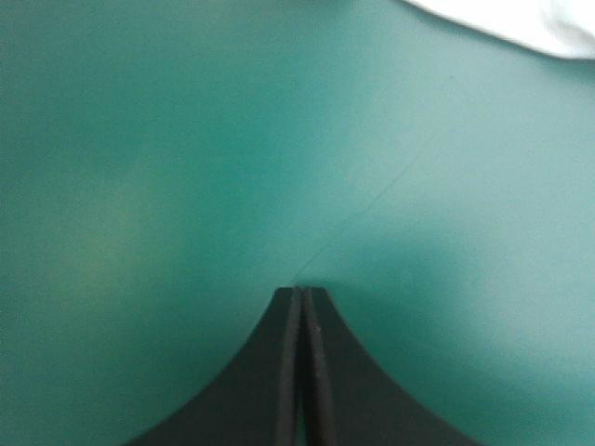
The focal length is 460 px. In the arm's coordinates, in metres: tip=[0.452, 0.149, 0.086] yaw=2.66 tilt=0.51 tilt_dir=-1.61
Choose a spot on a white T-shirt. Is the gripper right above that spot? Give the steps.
White T-shirt: pixel (521, 19)
Where the gripper would land: (301, 322)
Offset right in the image ≈ 0.054 m
Offset up in the image ≈ 0.076 m
Image right, in the arm's axes = (cos(yaw), sin(yaw)) = (cos(2.66), sin(2.66)) = (-0.886, 0.463)
Image up, in the arm's axes = (-sin(yaw), cos(yaw)) = (-0.463, -0.886)
Move = offset right × image right + offset up × image up = 0.054 × (-0.886, 0.463) + 0.076 × (-0.463, -0.886) = (-0.083, -0.042) m
Target = tip + move = (0.452, 0.149) + (-0.083, -0.042) = (0.369, 0.107) m
Length of the move = √((-0.083)² + (-0.042)²) = 0.093 m
Lined up (within 0.02 m)? 0.093 ≥ 0.02, so no
